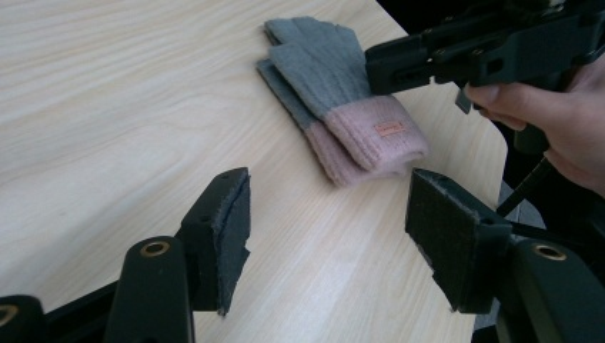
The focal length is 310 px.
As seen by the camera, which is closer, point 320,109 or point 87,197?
point 87,197

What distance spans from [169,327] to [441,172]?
29.2 centimetres

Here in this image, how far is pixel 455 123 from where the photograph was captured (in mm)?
351

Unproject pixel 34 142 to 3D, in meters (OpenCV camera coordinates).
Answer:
(-0.126, -0.014, 0.145)

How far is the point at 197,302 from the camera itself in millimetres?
74

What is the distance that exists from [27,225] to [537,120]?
28.2cm

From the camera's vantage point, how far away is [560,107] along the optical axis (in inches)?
7.53

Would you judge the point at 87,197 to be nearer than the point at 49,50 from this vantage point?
Yes

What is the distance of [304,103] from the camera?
22.6 cm

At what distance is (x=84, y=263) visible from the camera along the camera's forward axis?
0.440 ft

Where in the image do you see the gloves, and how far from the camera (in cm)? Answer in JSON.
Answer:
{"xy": [336, 92], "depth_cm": 23.3}

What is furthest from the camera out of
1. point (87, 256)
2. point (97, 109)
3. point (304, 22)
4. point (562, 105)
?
point (304, 22)

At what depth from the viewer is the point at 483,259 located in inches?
2.77

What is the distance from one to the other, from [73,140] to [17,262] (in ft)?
0.194

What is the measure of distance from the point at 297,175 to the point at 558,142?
0.176m

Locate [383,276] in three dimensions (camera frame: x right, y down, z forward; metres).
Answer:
(0.054, 0.071, 0.209)

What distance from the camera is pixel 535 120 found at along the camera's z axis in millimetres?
199

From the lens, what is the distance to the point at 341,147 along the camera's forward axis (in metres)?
0.212
